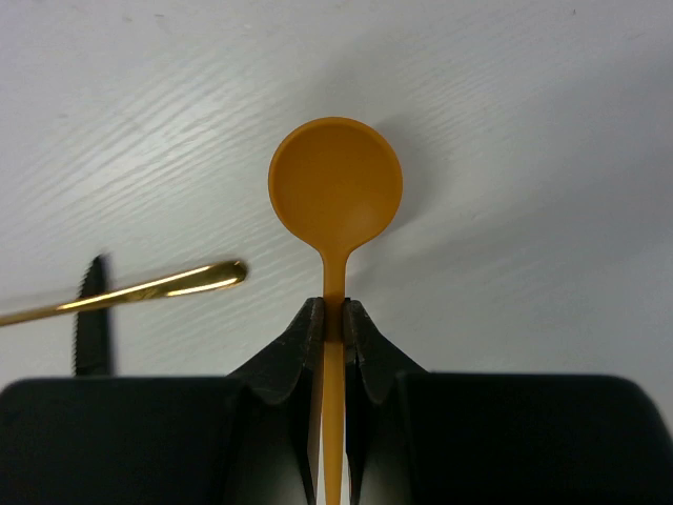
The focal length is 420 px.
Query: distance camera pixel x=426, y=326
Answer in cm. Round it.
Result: 17
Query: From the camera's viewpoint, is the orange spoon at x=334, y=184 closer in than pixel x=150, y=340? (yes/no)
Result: Yes.
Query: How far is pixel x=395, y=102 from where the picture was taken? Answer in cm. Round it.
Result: 15
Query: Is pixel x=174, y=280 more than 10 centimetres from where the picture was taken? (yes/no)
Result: Yes.
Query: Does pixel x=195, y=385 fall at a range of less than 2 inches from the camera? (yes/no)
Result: Yes.
